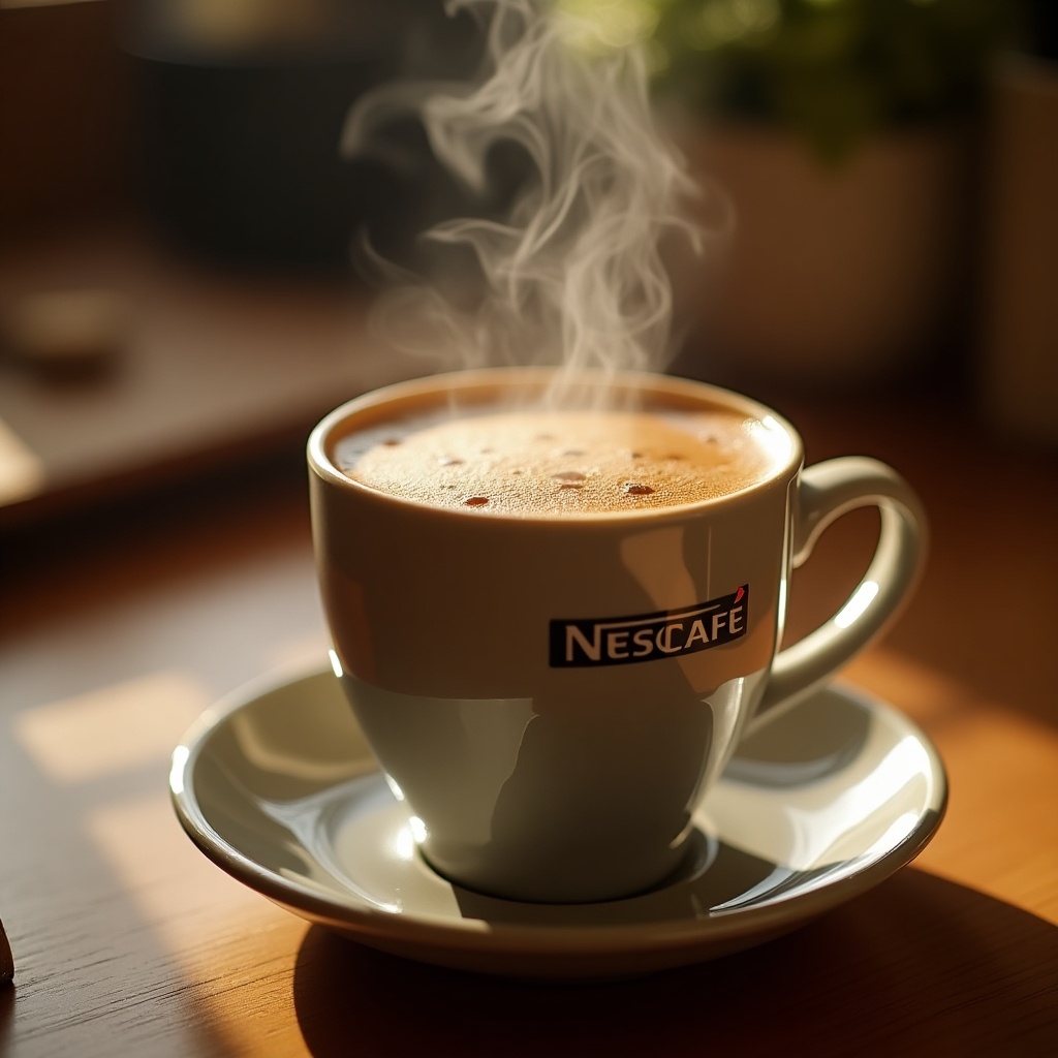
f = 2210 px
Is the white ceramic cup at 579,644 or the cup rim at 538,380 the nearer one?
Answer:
The white ceramic cup.
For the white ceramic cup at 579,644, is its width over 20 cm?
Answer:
No.
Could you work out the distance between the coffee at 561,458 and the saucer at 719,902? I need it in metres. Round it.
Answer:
~0.09 m.
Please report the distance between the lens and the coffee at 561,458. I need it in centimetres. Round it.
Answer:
~41 cm.
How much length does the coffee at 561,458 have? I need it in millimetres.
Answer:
~81 mm.
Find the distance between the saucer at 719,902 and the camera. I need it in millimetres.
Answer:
~394 mm.
